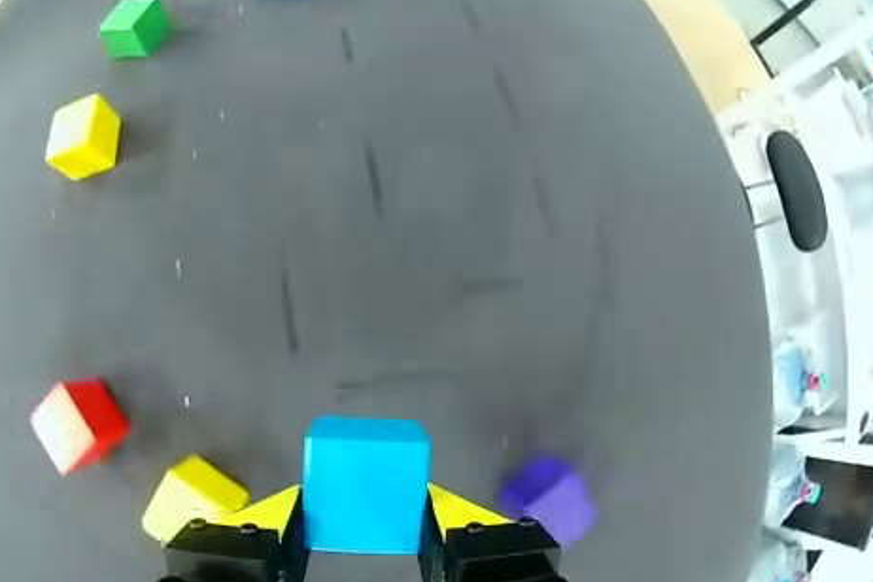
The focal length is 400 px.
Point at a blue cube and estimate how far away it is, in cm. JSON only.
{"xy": [367, 467], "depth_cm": 8.5}
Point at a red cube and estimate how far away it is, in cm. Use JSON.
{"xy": [82, 424], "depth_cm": 12.7}
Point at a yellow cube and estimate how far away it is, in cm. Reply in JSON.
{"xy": [85, 131], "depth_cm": 13.1}
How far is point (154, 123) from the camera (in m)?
0.164
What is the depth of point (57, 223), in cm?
15.7
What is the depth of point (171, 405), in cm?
16.0
